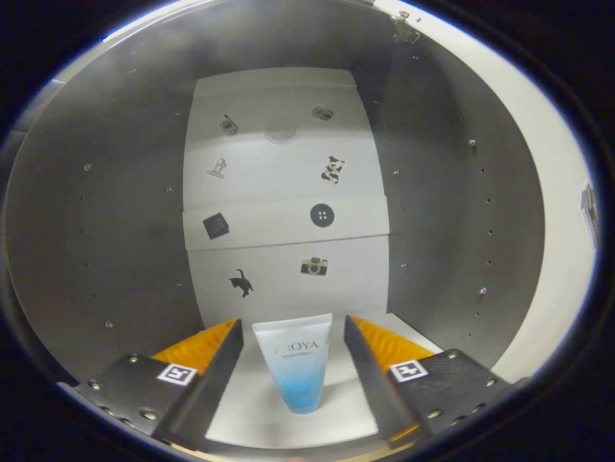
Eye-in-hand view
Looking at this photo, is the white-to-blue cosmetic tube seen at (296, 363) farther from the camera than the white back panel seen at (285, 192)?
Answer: no
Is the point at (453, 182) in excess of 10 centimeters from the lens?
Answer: yes
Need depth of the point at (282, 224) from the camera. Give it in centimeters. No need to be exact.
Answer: 34
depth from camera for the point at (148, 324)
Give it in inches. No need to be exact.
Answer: 7
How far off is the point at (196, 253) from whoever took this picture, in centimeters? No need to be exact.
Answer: 32
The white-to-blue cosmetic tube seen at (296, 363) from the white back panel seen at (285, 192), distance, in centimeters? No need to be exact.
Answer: 29
